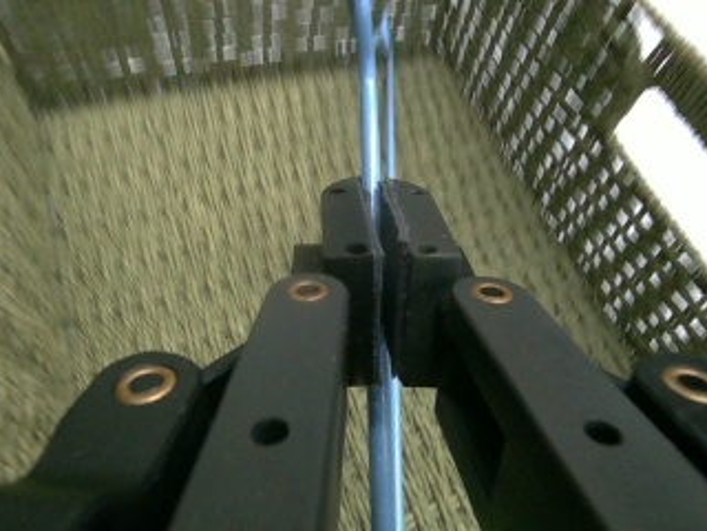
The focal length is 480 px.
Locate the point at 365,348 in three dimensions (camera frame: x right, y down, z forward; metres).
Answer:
(0.002, 0.016, 0.092)

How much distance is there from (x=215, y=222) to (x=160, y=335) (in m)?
0.062

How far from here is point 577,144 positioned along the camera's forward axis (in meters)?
0.235

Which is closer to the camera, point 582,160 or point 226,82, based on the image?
point 582,160

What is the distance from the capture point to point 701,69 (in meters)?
0.171

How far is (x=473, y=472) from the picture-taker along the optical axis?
0.075m

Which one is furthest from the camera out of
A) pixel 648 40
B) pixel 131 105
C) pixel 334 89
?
pixel 334 89

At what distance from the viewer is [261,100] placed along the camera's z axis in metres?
0.279

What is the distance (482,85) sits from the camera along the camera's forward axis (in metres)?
0.292

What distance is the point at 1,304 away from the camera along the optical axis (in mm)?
155

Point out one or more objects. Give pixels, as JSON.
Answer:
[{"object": "blue wire", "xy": [374, 109]}]

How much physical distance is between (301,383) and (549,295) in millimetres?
219

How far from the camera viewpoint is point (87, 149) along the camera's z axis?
24.2cm

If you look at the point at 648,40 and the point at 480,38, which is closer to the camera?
the point at 648,40

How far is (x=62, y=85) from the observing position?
0.827 feet

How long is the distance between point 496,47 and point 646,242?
0.447ft

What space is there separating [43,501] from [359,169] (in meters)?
0.240

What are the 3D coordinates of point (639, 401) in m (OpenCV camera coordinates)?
(0.038, 0.018, 0.065)
